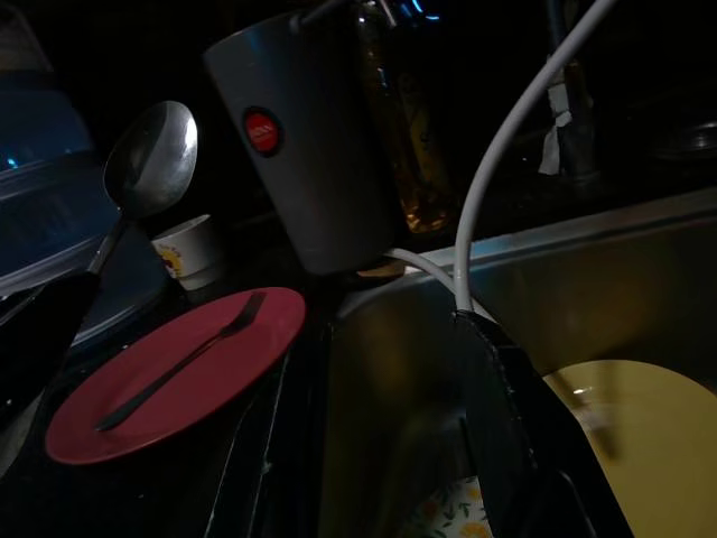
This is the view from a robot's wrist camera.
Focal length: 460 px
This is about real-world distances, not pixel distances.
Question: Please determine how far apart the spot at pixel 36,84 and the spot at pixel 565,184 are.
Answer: The spot at pixel 565,184 lies at a distance from the spot at pixel 36,84 of about 23.6 inches.

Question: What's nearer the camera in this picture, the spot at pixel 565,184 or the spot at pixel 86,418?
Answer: Of the spot at pixel 565,184 and the spot at pixel 86,418, the shallower in depth is the spot at pixel 86,418.

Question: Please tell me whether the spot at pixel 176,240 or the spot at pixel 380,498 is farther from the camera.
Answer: Ranking the spot at pixel 176,240 and the spot at pixel 380,498 by depth, the farther comes out as the spot at pixel 176,240.

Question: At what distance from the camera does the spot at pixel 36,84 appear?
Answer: The spot at pixel 36,84 lies at roughly 20.8 inches from the camera.

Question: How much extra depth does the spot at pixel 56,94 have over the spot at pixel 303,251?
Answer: The spot at pixel 56,94 sits deeper in the scene than the spot at pixel 303,251, by 3.3 inches.

